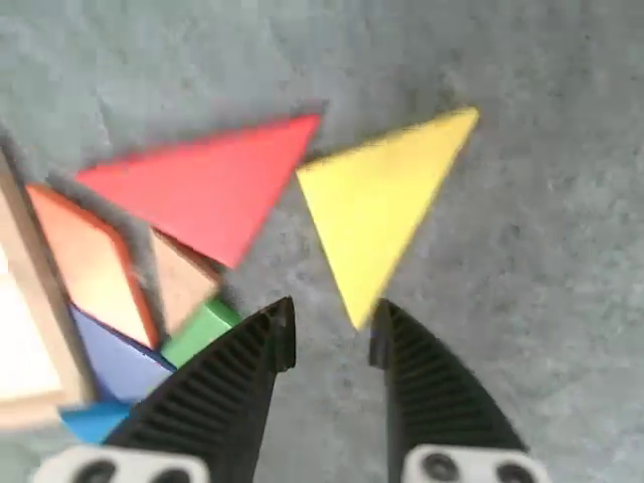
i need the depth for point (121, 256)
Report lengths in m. 0.182 m.
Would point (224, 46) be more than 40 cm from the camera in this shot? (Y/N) N.
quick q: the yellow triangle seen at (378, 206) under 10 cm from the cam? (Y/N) N.
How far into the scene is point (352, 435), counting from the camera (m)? 0.215 m.
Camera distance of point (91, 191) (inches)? 7.1 in.
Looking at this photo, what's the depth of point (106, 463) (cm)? 7.1 cm.
